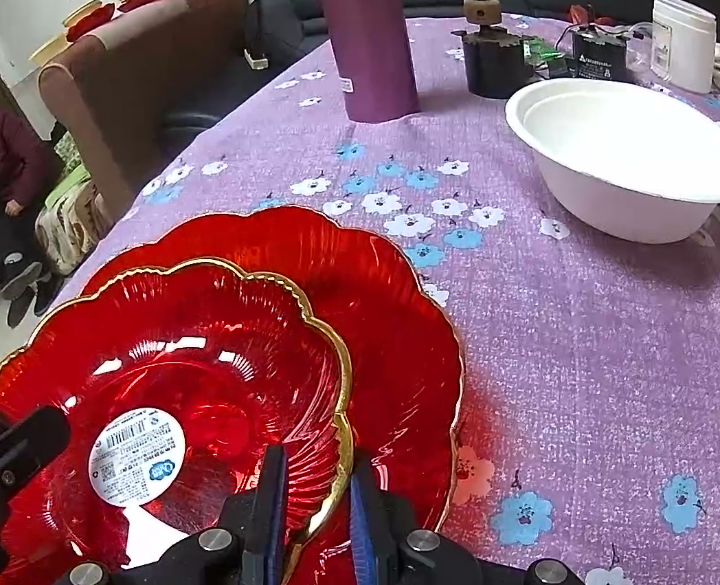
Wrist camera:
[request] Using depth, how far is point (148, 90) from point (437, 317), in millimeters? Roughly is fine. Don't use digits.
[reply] one thousand four hundred nine millimetres
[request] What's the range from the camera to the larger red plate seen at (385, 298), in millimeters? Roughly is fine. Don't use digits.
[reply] one hundred fifty-two millimetres
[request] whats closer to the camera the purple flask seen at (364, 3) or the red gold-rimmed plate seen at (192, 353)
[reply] the red gold-rimmed plate
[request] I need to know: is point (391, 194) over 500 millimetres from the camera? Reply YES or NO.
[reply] NO
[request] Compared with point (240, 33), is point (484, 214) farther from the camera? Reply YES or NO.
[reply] NO
